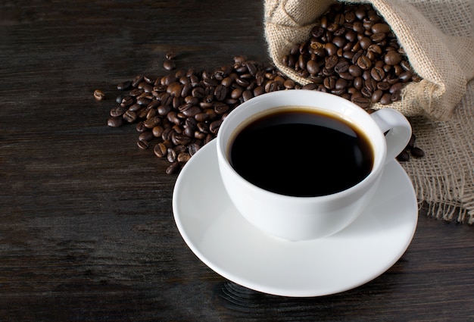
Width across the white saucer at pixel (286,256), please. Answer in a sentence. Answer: That'd be about 136 mm.
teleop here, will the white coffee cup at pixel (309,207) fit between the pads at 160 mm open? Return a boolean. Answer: true
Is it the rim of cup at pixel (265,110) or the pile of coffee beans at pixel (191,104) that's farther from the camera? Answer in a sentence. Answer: I'd go with the pile of coffee beans.
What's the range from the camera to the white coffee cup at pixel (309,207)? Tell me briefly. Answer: 464 mm from the camera.
